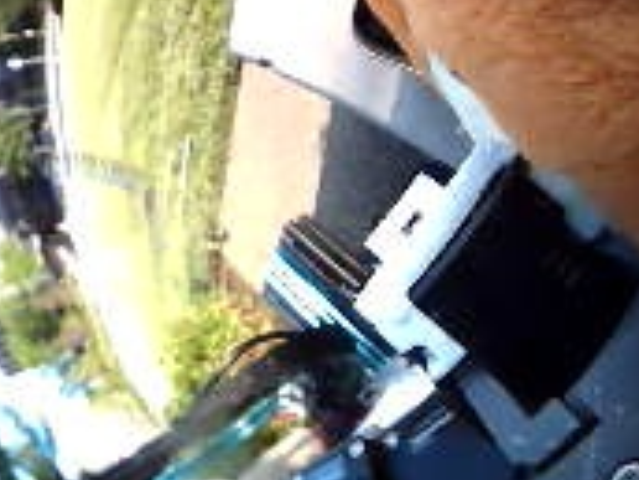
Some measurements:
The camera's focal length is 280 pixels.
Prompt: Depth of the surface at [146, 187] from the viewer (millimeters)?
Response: 1884 mm.

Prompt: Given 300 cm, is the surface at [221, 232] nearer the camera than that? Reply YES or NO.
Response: YES.

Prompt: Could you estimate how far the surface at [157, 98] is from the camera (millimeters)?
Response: 1973 mm.

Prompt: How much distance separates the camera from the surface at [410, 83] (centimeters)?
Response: 38.4 cm.

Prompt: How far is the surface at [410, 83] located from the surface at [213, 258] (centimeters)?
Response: 217.6 cm.

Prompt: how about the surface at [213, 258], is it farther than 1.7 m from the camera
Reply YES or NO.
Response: YES.

